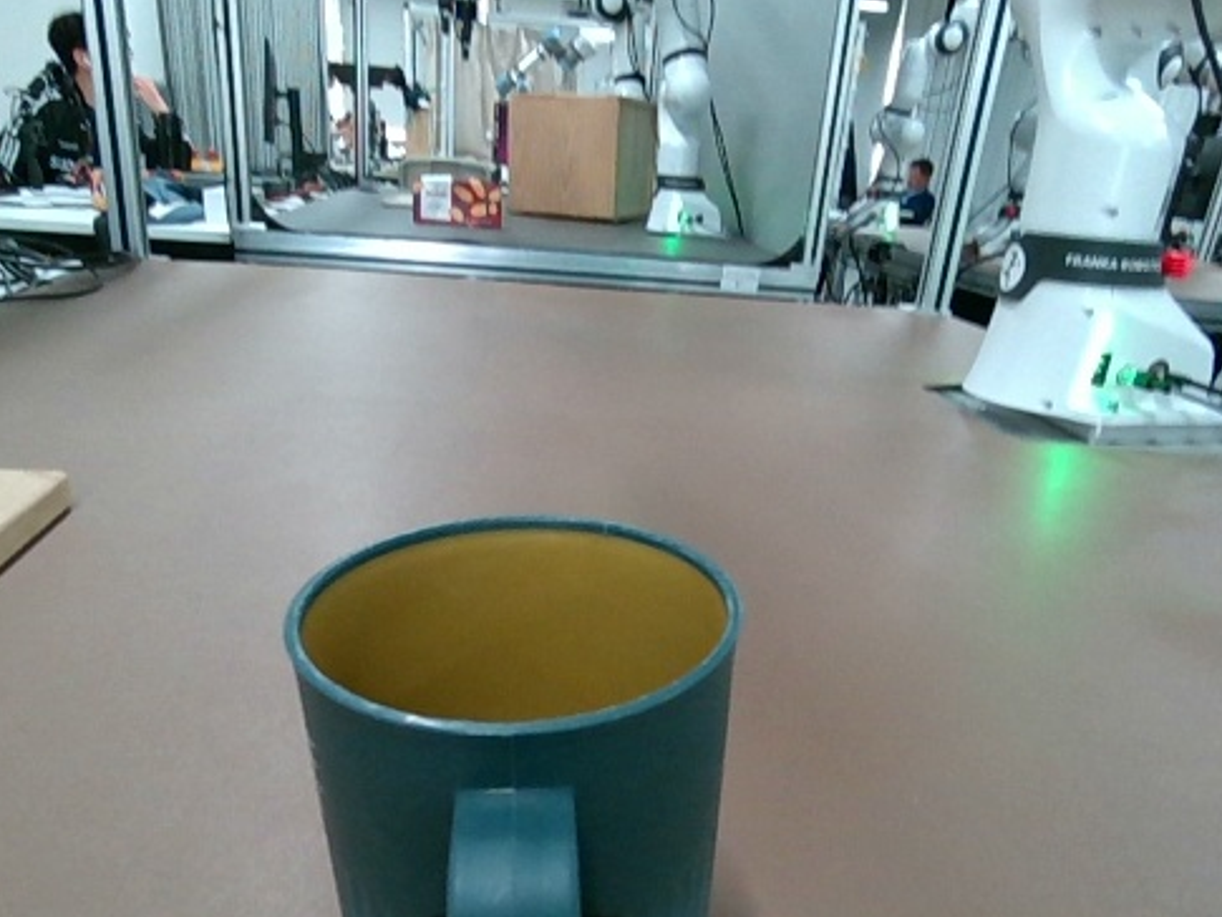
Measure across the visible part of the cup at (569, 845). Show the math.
Real size ≈ 6.7 cm
Edge pixels: (337, 893), (717, 815)
Size in pixels = sqrt((717 - 337)^2 + (893 - 815)^2) = 388 px
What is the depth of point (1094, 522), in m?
0.591
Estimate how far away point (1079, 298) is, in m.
0.777
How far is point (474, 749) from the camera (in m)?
0.138
